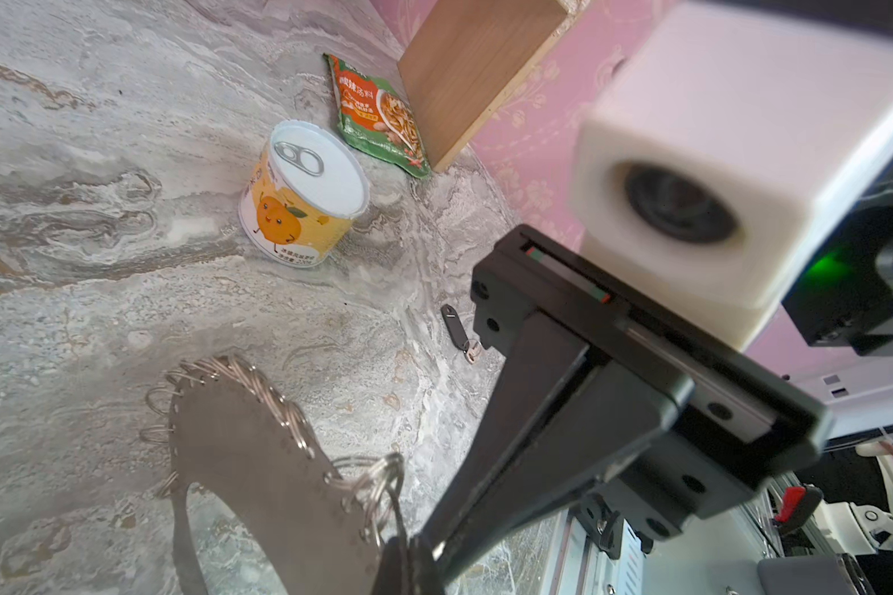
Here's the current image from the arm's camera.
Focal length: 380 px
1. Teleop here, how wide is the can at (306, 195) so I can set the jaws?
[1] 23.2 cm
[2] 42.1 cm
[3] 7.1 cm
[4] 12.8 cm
3
